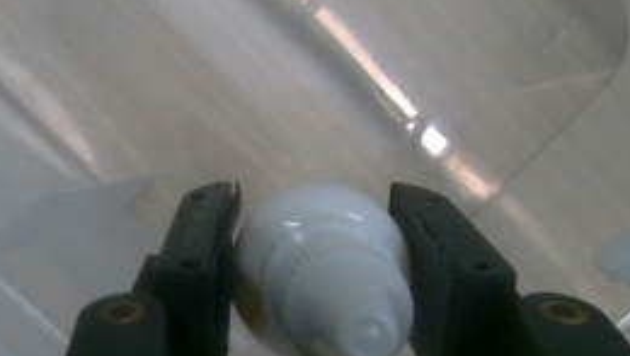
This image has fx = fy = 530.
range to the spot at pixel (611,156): 199 mm.
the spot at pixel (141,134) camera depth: 183 mm.
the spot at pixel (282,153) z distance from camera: 188 mm.
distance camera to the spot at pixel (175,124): 184 mm.
